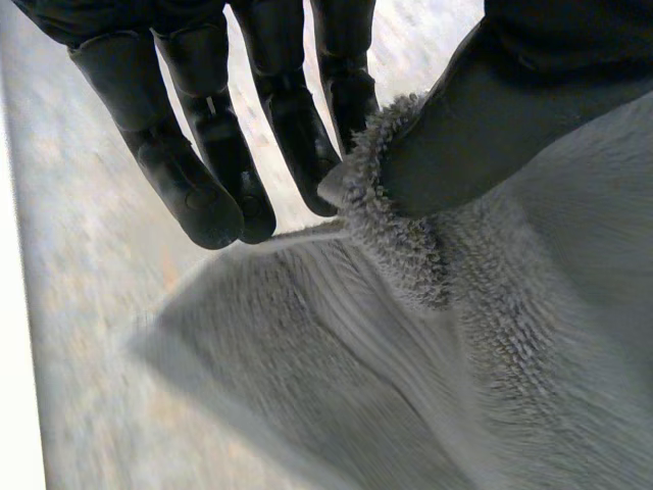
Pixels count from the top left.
- i need the depth for point (92, 439)
a. 11.5in b. 22.5in
- b
- I need the actual distance from point (55, 235) to point (92, 439), not the on-screen one.
a. 6.0in b. 28.3in c. 13.0in d. 2.7in
- c
- Please compute the straight-line distance between point (161, 469) and point (146, 435).
a. 2.0in b. 1.3in c. 0.5in d. 0.8in
- a
- How far into the scene is point (170, 408), counting from the camera?
a. 15.8in b. 32.9in c. 22.8in d. 11.0in
- c
- What's the distance from my viewpoint to point (239, 472)?
a. 7.5in b. 10.7in c. 21.8in d. 15.3in
- c
- I'd like the distance from the camera to point (55, 235).
a. 25.9in b. 39.8in c. 16.9in
- a
- What is the depth value of point (161, 469)?
a. 43.0in b. 21.9in
- b
